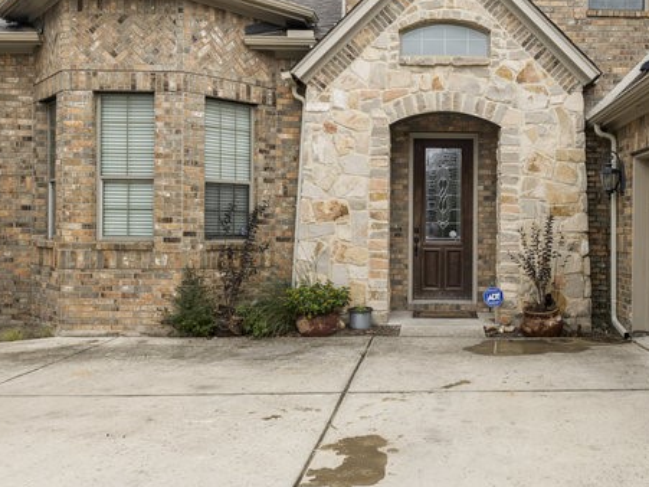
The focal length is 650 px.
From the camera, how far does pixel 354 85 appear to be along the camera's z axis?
875 centimetres

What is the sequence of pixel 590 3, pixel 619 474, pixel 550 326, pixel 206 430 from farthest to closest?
pixel 590 3
pixel 550 326
pixel 206 430
pixel 619 474

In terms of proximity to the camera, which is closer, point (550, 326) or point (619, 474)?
point (619, 474)

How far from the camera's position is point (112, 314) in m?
9.35

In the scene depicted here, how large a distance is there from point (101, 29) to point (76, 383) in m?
5.07

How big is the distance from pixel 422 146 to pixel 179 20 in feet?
13.0

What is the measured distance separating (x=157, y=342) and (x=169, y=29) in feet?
13.7

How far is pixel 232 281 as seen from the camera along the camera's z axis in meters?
9.38

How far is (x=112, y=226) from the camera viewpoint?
31.1ft

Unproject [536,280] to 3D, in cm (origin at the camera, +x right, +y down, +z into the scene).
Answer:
(278, 47, 808)

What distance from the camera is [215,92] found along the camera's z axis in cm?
939

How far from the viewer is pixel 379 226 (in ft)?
28.7

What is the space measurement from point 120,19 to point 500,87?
520 centimetres

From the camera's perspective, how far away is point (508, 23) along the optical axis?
835 centimetres

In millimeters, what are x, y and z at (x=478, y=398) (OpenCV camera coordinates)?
(1298, 1276, 5249)

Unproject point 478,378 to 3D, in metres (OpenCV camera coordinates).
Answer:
(1.47, 1.26, 5.95)

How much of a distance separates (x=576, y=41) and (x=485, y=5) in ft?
6.43

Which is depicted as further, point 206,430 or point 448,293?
point 448,293

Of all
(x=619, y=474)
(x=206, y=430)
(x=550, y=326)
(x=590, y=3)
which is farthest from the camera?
(x=590, y=3)

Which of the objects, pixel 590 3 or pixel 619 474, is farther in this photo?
pixel 590 3

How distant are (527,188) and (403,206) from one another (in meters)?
2.36

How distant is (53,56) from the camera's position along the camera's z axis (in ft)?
31.7

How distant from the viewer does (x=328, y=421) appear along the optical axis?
4.83 metres
